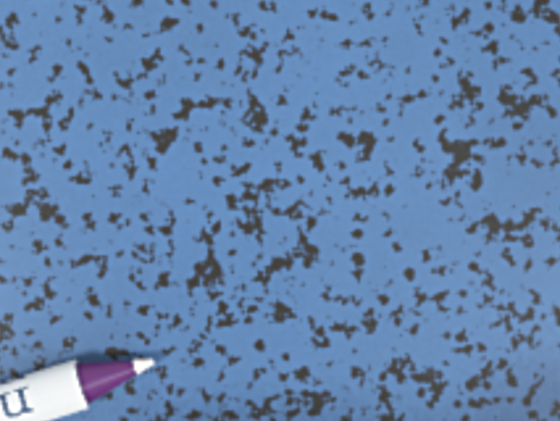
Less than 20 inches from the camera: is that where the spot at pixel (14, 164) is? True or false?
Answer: True.
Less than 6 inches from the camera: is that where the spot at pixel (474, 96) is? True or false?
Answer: False.
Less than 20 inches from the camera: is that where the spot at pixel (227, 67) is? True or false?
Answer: True.
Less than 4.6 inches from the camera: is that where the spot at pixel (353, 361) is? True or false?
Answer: False.
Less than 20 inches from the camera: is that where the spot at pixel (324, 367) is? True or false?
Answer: True.
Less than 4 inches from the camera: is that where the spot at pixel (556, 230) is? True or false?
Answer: False.
